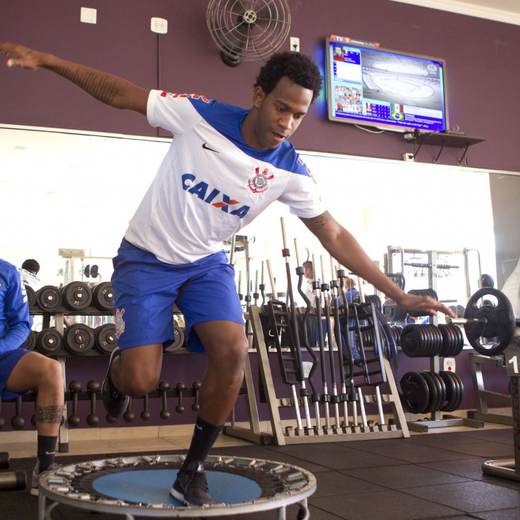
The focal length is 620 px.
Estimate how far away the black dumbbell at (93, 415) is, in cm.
351.6
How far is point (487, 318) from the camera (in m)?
2.932
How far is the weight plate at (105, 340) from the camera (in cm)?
384.2
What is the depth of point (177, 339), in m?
3.998
